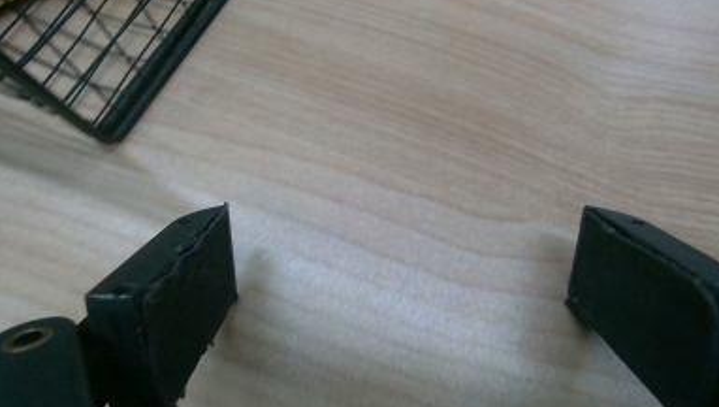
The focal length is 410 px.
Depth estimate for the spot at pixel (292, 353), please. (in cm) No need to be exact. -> That's 10 centimeters.
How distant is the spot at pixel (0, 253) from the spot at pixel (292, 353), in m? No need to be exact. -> I'd say 0.08 meters.
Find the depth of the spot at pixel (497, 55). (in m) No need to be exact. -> It's roughly 0.13 meters from the lens.
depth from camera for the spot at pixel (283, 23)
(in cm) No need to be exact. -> Estimated at 14 centimeters.
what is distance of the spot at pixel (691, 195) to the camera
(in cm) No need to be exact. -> About 11 centimeters.
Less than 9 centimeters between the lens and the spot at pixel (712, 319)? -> yep
